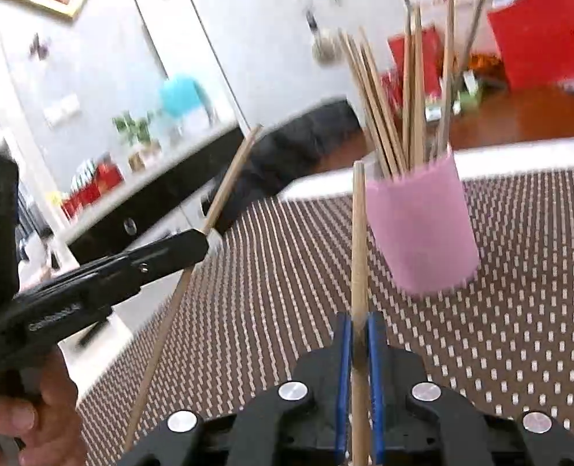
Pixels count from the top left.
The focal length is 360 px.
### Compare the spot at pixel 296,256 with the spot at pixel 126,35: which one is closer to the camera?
The spot at pixel 296,256

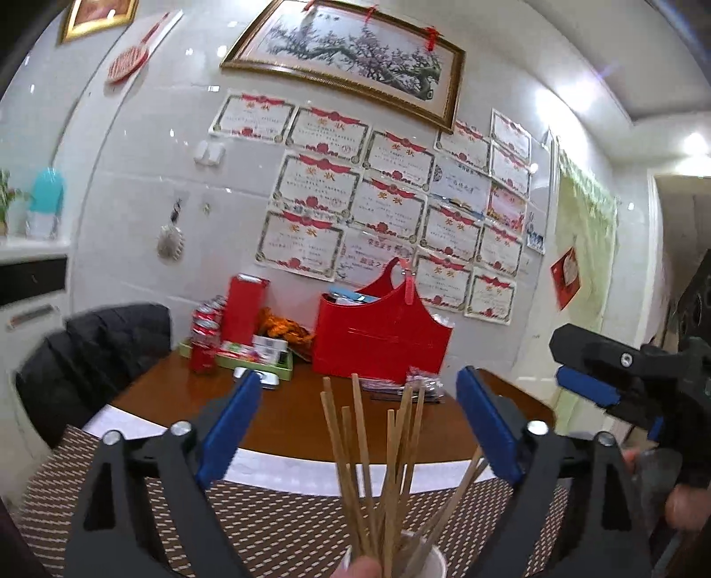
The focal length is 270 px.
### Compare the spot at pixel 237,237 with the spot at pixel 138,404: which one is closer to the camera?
The spot at pixel 138,404

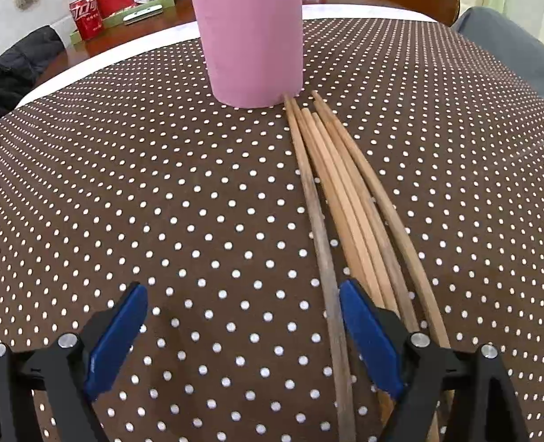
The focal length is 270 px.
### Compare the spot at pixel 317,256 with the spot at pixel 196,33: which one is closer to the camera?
The spot at pixel 317,256

